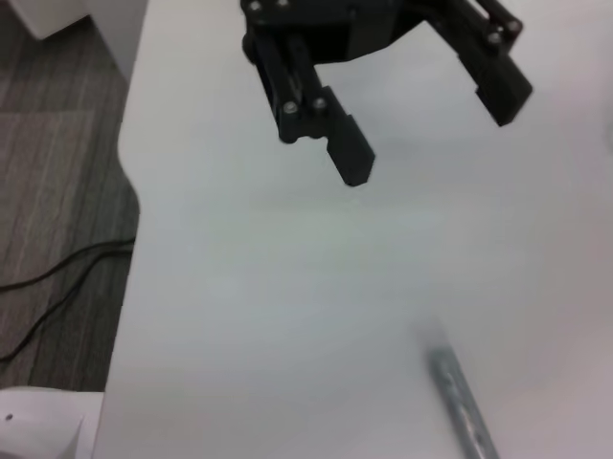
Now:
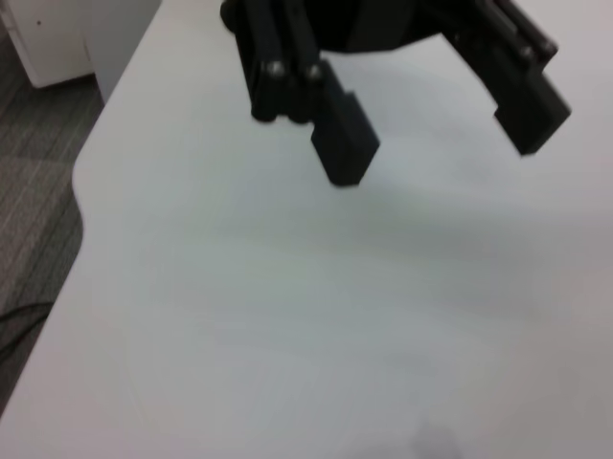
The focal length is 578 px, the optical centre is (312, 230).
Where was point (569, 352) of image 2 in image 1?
[530, 243]
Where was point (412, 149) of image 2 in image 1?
[393, 87]
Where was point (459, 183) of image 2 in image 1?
[436, 112]
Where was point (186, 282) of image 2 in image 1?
[226, 233]
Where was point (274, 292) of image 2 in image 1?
[295, 230]
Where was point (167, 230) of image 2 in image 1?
[203, 193]
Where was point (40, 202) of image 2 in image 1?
[70, 152]
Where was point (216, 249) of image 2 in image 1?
[245, 202]
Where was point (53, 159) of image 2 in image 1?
[72, 108]
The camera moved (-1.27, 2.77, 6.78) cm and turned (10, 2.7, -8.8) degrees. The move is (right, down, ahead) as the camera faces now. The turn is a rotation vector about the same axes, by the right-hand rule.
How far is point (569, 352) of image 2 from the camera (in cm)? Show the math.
Same point in image 1: (530, 243)
Lens distortion: small
Without the rotation = (530, 243) rotated by (-10, -2.7, 8.8) degrees = (492, 376)
Shift in x = 492 - 569 = -77 px
Pixels from centre = 492 - 312 = 180 px
Depth = (focal length * move right - pixels from centre * move ahead) / shift = (578 * (-1.27) - 180 * 6.78) / (-77) = (-734.06 - 1220.4) / (-77) = -1954.46 / (-77) = 25.4 cm
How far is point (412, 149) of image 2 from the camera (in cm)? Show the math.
Same point in image 1: (393, 87)
Lens distortion: small
Without the rotation = (393, 87) rotated by (-10, -2.7, 8.8) degrees = (376, 202)
Shift in y = 202 - 149 = 53 px
Pixels from centre = 202 - 230 = -28 px
Depth = (focal length * move down - pixels from centre * move ahead) / shift = (578 * 2.77 - (-28) * 6.78) / 53 = (1601.06 - (-189.84)) / 53 = 1790.9 / 53 = 33.8 cm
